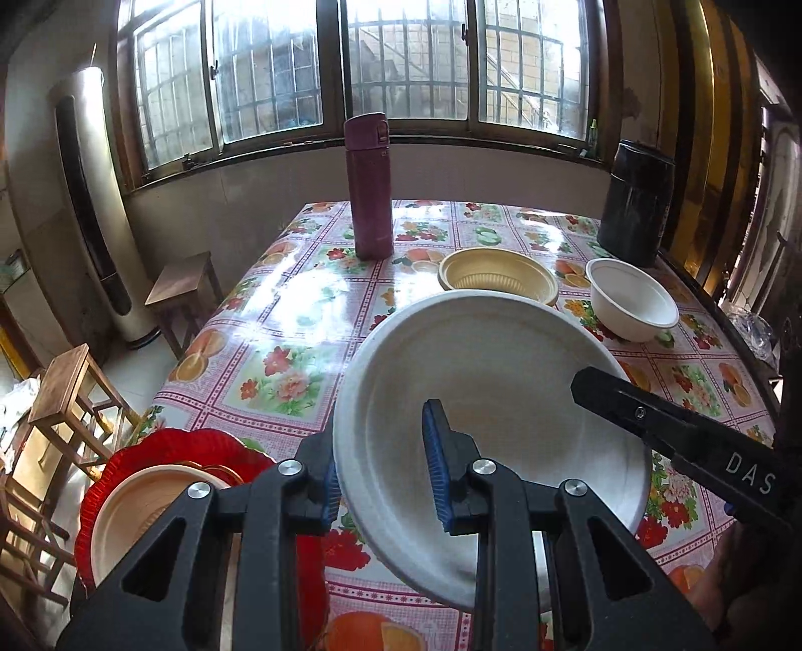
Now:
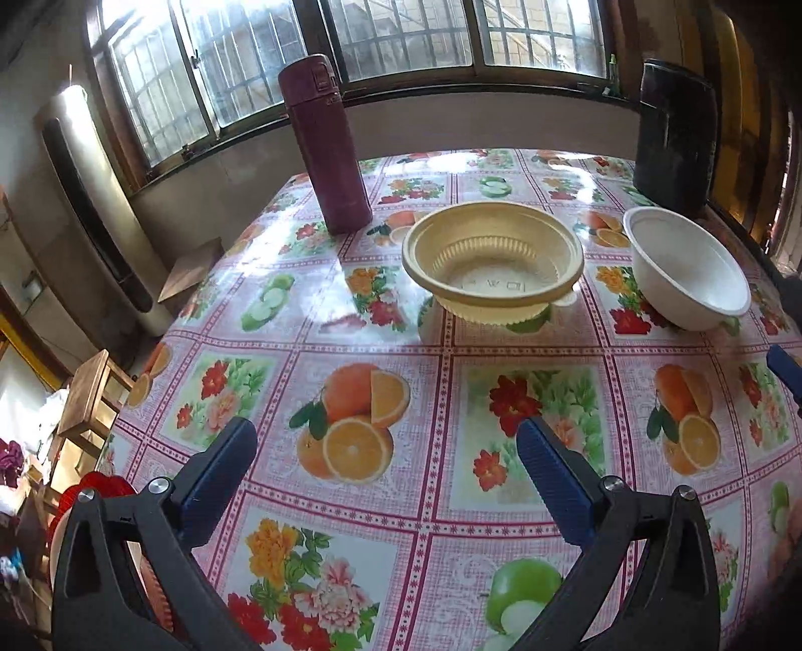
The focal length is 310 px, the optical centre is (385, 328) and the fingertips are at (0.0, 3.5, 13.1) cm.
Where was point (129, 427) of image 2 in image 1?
[184, 398]
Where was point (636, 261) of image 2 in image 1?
[593, 295]
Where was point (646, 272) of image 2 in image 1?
[600, 302]
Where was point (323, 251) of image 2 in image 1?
[357, 272]
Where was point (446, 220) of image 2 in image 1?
[463, 258]
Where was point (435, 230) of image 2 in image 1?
[456, 265]
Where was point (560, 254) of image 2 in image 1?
[542, 289]
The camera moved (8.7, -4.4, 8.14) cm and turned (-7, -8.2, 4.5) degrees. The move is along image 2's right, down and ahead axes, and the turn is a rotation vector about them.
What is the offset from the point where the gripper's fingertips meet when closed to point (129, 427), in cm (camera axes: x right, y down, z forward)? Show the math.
In image 1: (184, 398)
Lens distortion: too large to triangulate
Estimated depth ≈ 21.1 cm
Right of the camera ≈ -24.8 cm
Down from the camera ≈ 9.6 cm
Offset = (right, down, depth) − fingertips = (-24.8, 9.6, 21.1) − (0.0, 3.5, 13.1) = (-24.8, 6.1, 8.0) cm
If I closed now, would that point be between the fingertips? no
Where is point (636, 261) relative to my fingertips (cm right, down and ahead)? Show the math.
In image 1: (593, 295)
Lens distortion: too large to triangulate
Estimated depth ≈ 19.1 cm
Right of the camera ≈ 21.0 cm
Down from the camera ≈ -5.6 cm
Offset = (right, down, depth) − fingertips = (21.0, -5.6, 19.1) − (0.0, 3.5, 13.1) = (21.0, -9.1, 6.0) cm
If I closed now, would that point be between the fingertips? no
